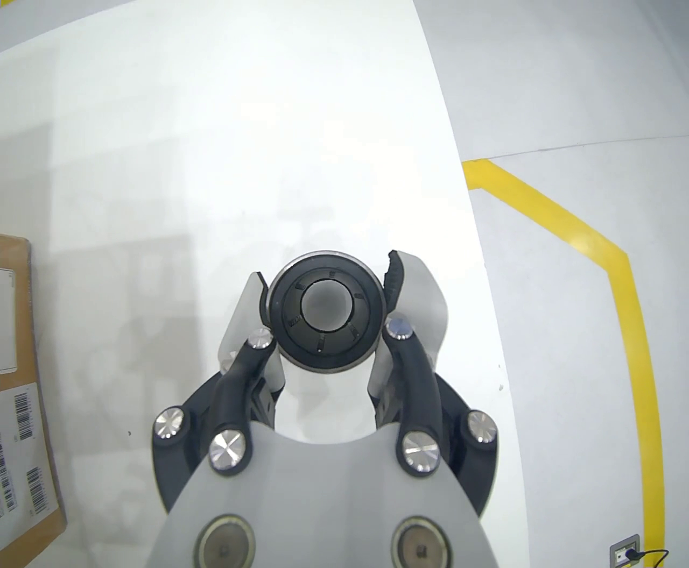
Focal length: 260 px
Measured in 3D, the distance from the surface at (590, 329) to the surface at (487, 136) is 71 cm.
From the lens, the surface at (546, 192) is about 80 cm away.
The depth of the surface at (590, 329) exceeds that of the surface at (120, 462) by 57 cm.
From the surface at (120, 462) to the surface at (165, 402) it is 6 cm.
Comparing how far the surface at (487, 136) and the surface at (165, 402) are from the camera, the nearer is the surface at (165, 402).
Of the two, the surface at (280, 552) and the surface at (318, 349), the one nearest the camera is the surface at (280, 552).
